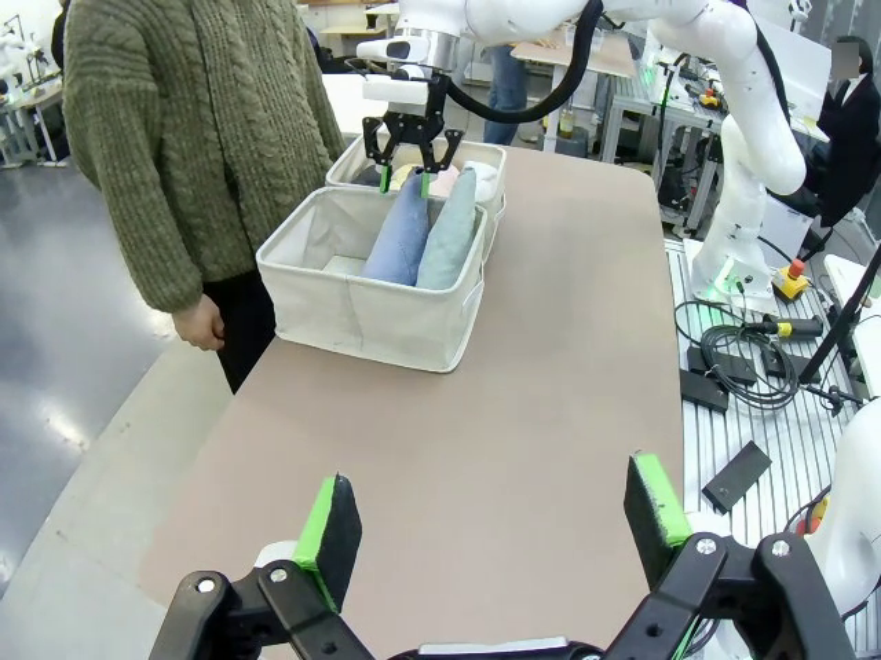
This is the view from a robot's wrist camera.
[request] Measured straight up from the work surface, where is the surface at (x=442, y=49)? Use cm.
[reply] About 37.2 cm
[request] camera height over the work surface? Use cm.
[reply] About 51.9 cm
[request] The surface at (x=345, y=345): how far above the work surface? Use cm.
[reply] About 1.7 cm
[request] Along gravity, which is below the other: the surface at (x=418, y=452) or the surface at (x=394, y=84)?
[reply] The surface at (x=418, y=452)
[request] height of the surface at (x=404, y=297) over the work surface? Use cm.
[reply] About 12.7 cm
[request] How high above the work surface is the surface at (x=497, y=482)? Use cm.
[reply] About 0.0 cm
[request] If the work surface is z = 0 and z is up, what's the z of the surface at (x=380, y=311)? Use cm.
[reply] About 9.6 cm
